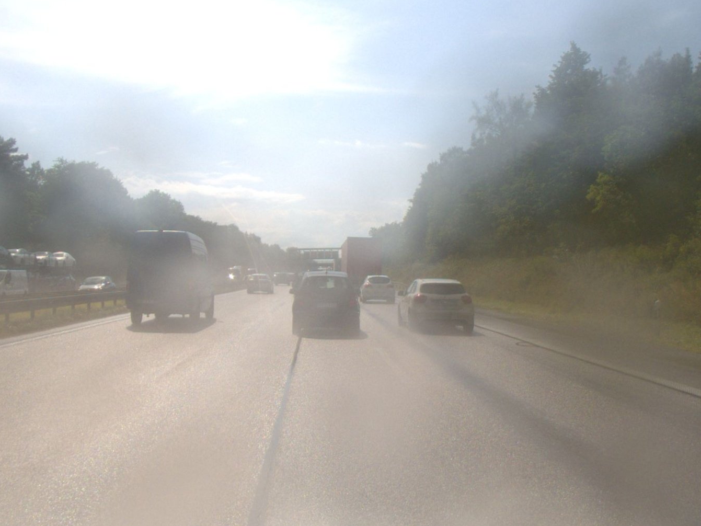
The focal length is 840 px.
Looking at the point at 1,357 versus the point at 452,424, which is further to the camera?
the point at 1,357

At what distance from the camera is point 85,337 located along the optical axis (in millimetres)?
19575

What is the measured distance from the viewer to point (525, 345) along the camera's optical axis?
62.4 ft

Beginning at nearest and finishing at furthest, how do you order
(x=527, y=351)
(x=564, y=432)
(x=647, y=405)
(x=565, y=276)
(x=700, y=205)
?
(x=564, y=432) → (x=647, y=405) → (x=527, y=351) → (x=700, y=205) → (x=565, y=276)

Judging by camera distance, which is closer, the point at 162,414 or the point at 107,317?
the point at 162,414

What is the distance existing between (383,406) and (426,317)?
12360mm

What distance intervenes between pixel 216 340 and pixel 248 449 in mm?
11880

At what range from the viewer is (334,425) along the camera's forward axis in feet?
28.1

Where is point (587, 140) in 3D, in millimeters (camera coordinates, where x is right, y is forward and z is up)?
(14271, 51241, 7013)

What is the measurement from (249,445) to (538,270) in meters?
42.9

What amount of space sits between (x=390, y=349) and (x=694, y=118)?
30668 millimetres

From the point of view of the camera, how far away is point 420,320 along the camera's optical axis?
22456mm

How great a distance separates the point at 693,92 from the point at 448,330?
26934 mm

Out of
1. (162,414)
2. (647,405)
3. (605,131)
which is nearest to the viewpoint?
(162,414)

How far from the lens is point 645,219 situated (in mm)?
43011

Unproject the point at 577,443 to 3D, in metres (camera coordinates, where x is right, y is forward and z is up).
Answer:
(2.11, 7.90, -1.60)

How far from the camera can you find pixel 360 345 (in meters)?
18.1

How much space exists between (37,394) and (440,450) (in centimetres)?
559

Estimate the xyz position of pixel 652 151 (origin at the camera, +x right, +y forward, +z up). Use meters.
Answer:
(15.13, 42.74, 5.32)

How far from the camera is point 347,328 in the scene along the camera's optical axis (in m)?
21.1

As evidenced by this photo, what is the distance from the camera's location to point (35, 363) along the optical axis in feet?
46.7

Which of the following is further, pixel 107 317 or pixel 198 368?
pixel 107 317

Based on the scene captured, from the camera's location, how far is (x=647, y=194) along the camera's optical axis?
42.9 m
